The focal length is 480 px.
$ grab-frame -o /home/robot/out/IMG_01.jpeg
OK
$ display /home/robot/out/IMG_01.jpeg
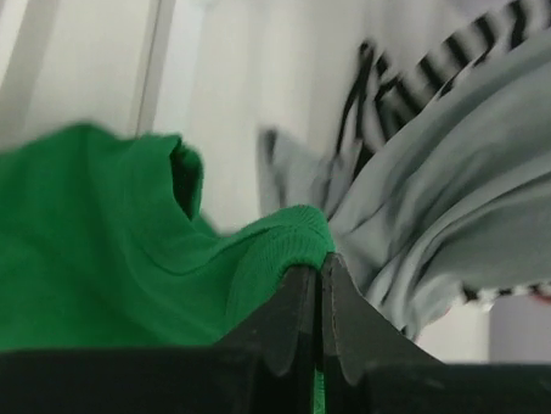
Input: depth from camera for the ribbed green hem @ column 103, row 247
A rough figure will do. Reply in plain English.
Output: Estimated at 28 cm.
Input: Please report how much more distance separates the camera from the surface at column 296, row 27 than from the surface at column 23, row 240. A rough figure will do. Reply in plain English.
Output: 19 cm, approximately.
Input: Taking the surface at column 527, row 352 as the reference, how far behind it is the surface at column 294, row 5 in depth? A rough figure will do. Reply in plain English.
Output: 44 cm farther.
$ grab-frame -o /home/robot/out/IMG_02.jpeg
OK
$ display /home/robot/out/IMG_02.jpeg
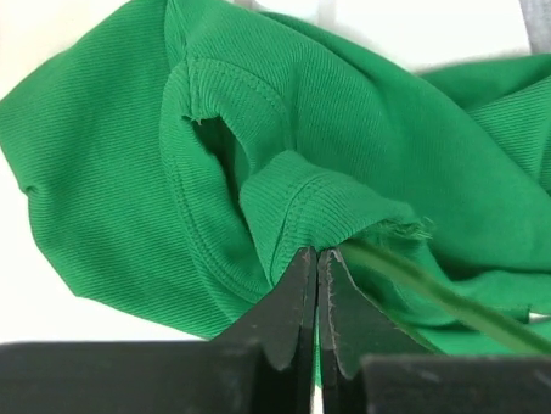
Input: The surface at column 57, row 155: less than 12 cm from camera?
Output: No.
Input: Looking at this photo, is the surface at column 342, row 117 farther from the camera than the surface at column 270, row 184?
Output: Yes.
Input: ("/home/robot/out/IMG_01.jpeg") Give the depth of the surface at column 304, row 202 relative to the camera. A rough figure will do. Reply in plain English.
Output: That's 46 cm.
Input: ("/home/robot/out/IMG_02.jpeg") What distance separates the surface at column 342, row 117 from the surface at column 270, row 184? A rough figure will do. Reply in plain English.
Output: Straight line: 5 cm.
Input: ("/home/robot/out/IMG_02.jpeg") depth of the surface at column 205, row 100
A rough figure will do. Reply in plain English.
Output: Depth: 18 cm.
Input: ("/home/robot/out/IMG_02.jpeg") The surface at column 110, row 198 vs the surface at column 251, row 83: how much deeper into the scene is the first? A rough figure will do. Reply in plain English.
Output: Estimated 4 cm.
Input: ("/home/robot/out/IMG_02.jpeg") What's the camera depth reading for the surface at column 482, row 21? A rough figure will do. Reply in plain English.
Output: It's 23 cm away.
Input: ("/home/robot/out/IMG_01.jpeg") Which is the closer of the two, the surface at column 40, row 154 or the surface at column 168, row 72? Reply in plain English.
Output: The nearer one is the surface at column 40, row 154.
